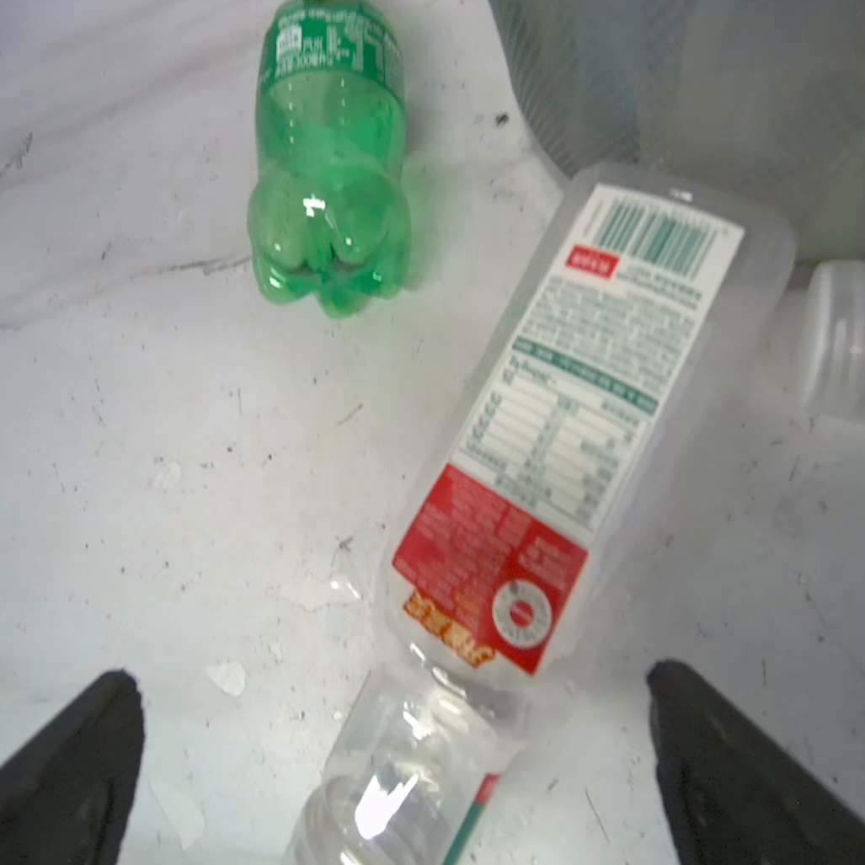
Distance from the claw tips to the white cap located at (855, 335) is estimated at 13.8 centimeters.
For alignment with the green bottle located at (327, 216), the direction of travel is left.
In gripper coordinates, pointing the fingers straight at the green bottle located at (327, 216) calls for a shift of 1.8 centimeters to the left and 4.5 centimeters up.
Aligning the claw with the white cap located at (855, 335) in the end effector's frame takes 11.7 centimeters to the right and 3.2 centimeters up.
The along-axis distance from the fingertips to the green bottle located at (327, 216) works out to 13.3 centimeters.
